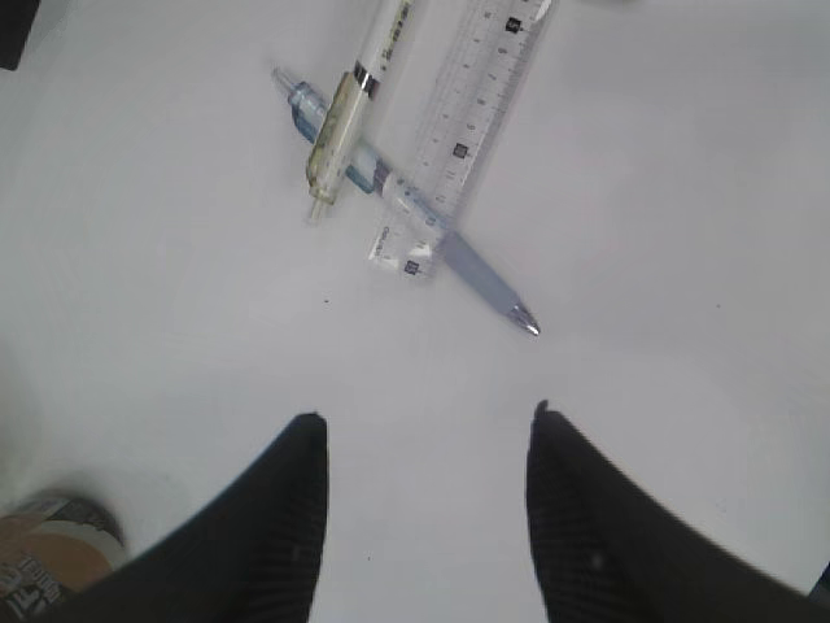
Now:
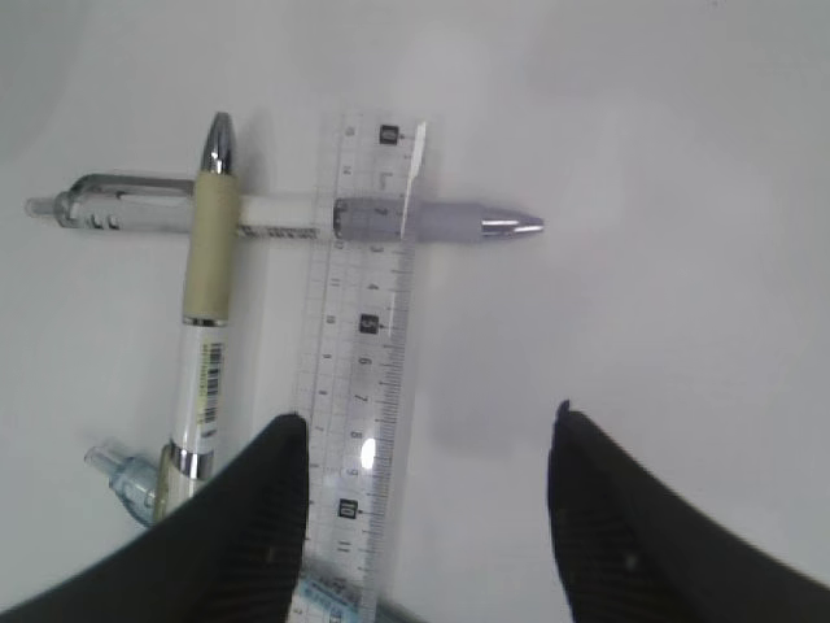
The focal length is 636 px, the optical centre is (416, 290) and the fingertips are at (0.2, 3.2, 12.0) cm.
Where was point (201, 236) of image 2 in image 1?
out of view
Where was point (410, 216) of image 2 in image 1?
out of view
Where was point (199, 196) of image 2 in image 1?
out of view
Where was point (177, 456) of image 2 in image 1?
[360, 76]
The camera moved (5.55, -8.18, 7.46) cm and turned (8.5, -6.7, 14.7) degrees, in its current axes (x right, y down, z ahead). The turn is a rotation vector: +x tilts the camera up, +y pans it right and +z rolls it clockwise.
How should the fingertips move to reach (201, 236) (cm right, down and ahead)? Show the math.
Match in image 1: out of view, so can't triangulate
Estimated depth ≈ 16.6 cm
Right of the camera = (x − centre x) × depth / focal length = (201 − 416) × 16.6 / 636 = -5.6 cm
Down from the camera = (y − centre y) × depth / focal length = (236 − 290) × 16.6 / 636 = -1.4 cm
Offset = (right, down, depth) − fingertips = (-5.6, -1.4, 16.6) − (0.2, 3.2, 12.0) = (-5.8, -4.6, 4.6) cm
If I closed now, would that point be between the fingertips? no
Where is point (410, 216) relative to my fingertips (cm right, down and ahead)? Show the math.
Match in image 1: out of view, so can't triangulate
Estimated depth ≈ 17.0 cm
Right of the camera = (x − centre x) × depth / focal length = (410 − 416) × 17.0 / 636 = -0.2 cm
Down from the camera = (y − centre y) × depth / focal length = (216 − 290) × 17.0 / 636 = -2.0 cm
Offset = (right, down, depth) − fingertips = (-0.2, -2.0, 17.0) − (0.2, 3.2, 12.0) = (-0.4, -5.2, 5.0) cm
If I closed now, would that point be between the fingertips? no
